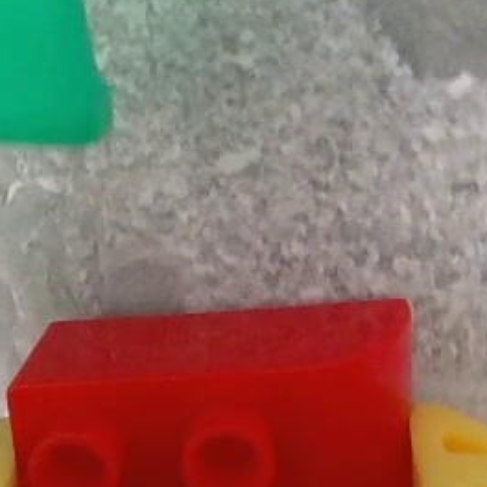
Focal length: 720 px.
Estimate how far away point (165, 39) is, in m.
0.093
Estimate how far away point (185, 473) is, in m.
0.076
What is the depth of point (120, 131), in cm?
9.6
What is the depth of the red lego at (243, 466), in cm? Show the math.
True size ≈ 4.3 cm
Edges: (21, 482), (407, 456)
Size in pixels = √((407 - 21)² + (482 - 456)²) = 387 px
Distance from the camera = focal length · true size / size in pixels = 720 · 4.3 / 387 = 8.0 cm
